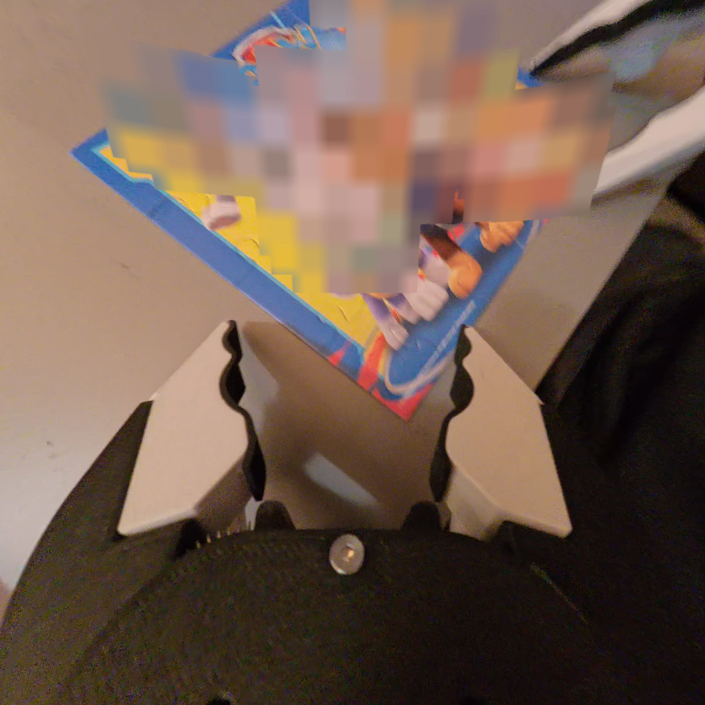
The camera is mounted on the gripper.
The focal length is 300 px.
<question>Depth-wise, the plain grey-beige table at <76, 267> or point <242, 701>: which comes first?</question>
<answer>Point <242, 701>.</answer>
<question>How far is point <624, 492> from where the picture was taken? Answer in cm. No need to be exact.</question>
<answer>17 cm.</answer>
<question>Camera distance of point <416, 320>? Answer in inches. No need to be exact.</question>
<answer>7 in.</answer>
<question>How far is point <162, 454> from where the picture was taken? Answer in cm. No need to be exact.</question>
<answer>7 cm.</answer>
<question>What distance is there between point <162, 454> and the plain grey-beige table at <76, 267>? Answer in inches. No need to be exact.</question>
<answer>5 in.</answer>
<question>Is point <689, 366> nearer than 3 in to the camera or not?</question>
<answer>No.</answer>
